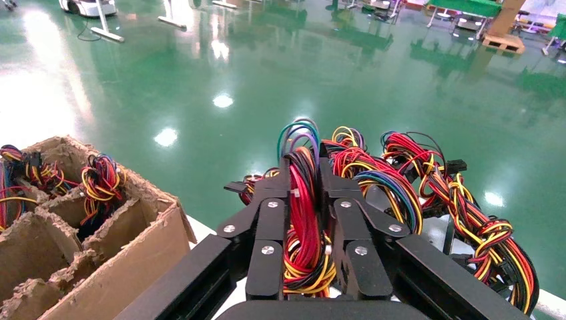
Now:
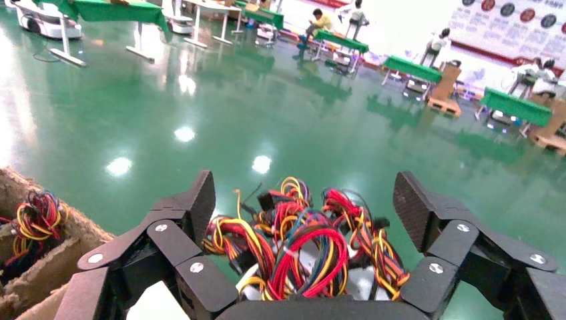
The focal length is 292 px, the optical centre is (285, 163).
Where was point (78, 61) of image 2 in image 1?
[116, 36]
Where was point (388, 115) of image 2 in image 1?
[435, 61]
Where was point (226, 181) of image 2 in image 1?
[268, 142]
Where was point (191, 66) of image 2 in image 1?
[223, 29]
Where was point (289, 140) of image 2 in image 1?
[328, 97]
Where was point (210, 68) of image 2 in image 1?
[241, 29]
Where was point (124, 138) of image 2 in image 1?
[167, 108]
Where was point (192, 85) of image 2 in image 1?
[225, 50]
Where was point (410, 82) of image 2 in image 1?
[461, 20]
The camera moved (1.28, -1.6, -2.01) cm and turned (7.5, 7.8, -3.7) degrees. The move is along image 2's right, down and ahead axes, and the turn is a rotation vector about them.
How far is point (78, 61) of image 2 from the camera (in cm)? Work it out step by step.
Match in image 1: (116, 36)
Lens distortion: small
With the camera's turn undone = (116, 36) rotated by (-7.5, -7.8, 3.7) degrees = (77, 58)
Shift in y = 58 - 61 = -3 px, too small to triangulate
Depth ≈ 301.2 cm
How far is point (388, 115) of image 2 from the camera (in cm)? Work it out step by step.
Match in image 1: (435, 61)
Lens distortion: small
With the camera's turn undone = (435, 61) rotated by (-7.5, -7.8, 3.7) degrees = (388, 114)
Shift in y = 114 - 115 = -1 px, too small to triangulate
Depth ≈ 420.6 cm
